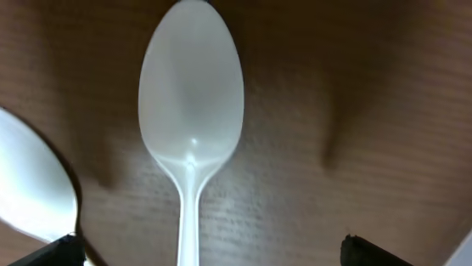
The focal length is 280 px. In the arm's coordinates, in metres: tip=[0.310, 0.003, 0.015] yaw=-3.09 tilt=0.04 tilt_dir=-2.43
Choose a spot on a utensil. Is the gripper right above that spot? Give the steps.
Utensil: at (21, 178)
Going straight down, the gripper lands at: (205, 203)
Offset right in the picture ≈ -0.074 m
Offset up in the picture ≈ 0.014 m
Picture right, in the arm's axes = (cos(yaw), sin(yaw)) = (cos(-3.09), sin(-3.09)) = (-0.999, -0.052)
Picture up, in the arm's axes = (-sin(yaw), cos(yaw)) = (0.052, -0.999)
Move = offset right × picture right + offset up × picture up = -0.074 × (-0.999, -0.052) + 0.014 × (0.052, -0.999) = (0.075, -0.010) m
Target = tip + move = (0.310, 0.003) + (0.075, -0.010) = (0.385, -0.007) m
Length of the move = √(0.075² + (-0.010)²) = 0.076 m
Lined up (within 0.02 m)? 0.076 ≥ 0.02, so no
